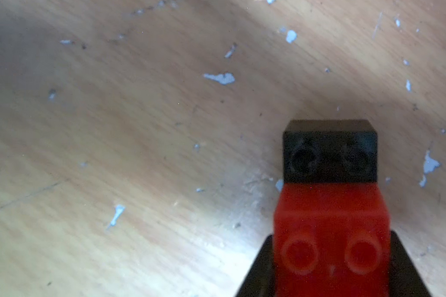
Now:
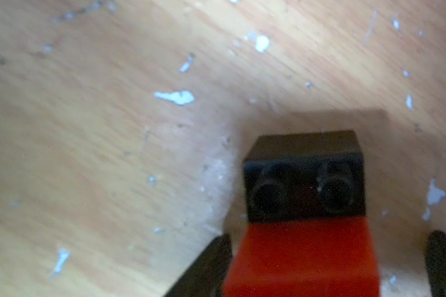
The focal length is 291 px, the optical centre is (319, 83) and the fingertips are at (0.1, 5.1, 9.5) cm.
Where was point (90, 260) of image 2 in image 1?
[140, 215]
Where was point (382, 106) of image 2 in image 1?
[386, 89]
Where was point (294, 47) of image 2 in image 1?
[316, 39]
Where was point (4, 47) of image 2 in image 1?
[87, 35]
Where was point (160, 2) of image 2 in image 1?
[212, 2]
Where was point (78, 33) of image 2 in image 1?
[145, 25]
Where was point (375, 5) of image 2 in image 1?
[381, 8]
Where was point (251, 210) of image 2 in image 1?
[287, 169]
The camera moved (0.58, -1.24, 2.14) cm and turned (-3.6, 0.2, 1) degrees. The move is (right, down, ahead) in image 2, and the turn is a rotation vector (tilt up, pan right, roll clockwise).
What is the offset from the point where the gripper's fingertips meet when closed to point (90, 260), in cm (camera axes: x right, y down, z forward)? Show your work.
In image 1: (140, 215)
Lens distortion: small
Corrected for the turn = (140, 215) rotated by (3.6, -0.2, -1) degrees = (145, 197)
Disparity in y = 197 - 260 = -63 px
Pixels from centre = 197 - 83 = 114 px
Depth = (focal length × move down - pixels from centre × move ahead) / disparity = (291 × (-1.24) - 114 × 2.14) / (-63) = (-360.84 - 243.96) / (-63) = -604.8 / (-63) = 9.6 cm
Right of the camera ≈ -7.6 cm
Down from the camera ≈ 5.5 cm
From the fingertips = (right, down, depth) - fingertips = (-7.6, 5.5, 9.6) - (0.1, 5.1, 9.5) = (-7.7, 0.4, 0.1) cm
Between the fingers? no
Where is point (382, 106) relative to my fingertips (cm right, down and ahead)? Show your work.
In image 1: (386, 89)
Lens distortion: small
Corrected for the turn = (386, 89) rotated by (3.6, -0.2, -1) degrees = (385, 70)
Disparity in y = 70 - 106 = -36 px
Pixels from centre = 70 - 83 = -13 px
Depth = (focal length × move down - pixels from centre × move ahead) / disparity = (291 × (-1.24) - (-13) × 2.14) / (-36) = (-360.84 - (-27.82)) / (-36) = -333.02 / (-36) = 9.3 cm
Right of the camera = (x - centre x) × depth / focal length = (382 - 319) × 9.3 / 291 = 2.0 cm
Down from the camera = (y - centre y) × depth / focal length = (106 - 83) × 9.3 / 291 = 0.7 cm
From the fingertips = (right, down, depth) - fingertips = (2.0, 0.7, 9.3) - (0.1, 5.1, 9.5) = (1.9, -4.4, -0.2) cm
Between the fingers? no
